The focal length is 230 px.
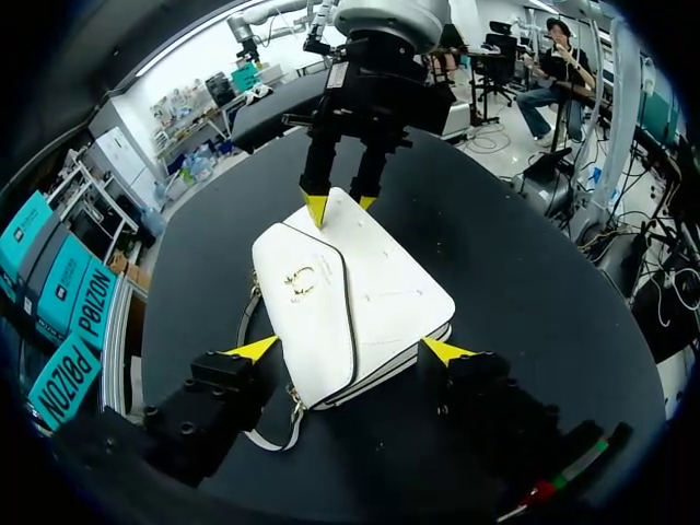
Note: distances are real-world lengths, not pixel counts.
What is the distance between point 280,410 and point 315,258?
0.161 m

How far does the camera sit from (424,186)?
1.022 ft

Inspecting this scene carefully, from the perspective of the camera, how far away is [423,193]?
0.999ft

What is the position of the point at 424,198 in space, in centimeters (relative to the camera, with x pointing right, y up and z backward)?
(10.3, 8.5, -29.8)

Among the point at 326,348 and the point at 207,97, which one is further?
the point at 207,97

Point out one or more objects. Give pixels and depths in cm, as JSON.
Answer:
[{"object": "strap", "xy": [245, 321], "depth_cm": 26.8}, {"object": "gold clasp", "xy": [301, 280], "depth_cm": 21.1}, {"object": "bare black tabletop", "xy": [525, 252], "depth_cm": 21.0}]

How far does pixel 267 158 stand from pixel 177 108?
4378mm

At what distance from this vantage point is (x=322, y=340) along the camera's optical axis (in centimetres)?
17.3

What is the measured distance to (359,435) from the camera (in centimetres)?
16.3

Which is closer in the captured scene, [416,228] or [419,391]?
[419,391]

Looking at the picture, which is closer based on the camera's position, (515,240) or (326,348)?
(326,348)

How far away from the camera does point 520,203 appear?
24.6 centimetres

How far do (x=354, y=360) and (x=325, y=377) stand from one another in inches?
1.05

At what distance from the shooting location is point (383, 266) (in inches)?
7.50

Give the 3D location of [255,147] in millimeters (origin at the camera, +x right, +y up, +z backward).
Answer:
(-436, 527, -920)

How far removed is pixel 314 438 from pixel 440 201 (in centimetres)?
31.3

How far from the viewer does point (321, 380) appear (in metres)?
0.156

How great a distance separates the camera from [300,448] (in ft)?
0.540
